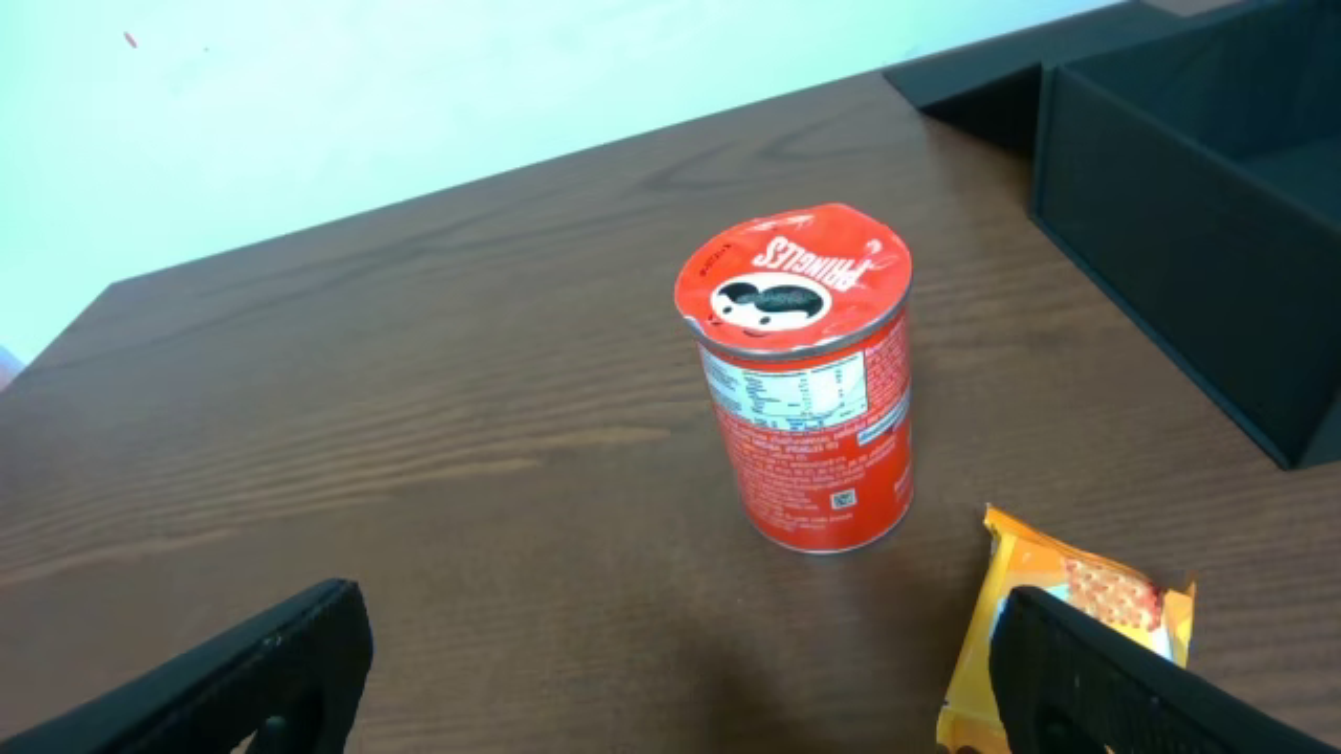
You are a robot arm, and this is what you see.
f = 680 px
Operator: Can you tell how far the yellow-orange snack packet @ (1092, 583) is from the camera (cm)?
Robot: 19
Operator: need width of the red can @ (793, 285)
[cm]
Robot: 6
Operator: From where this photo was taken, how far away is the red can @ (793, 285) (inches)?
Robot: 8
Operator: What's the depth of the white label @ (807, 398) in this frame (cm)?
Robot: 19
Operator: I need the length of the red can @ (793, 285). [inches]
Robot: 5
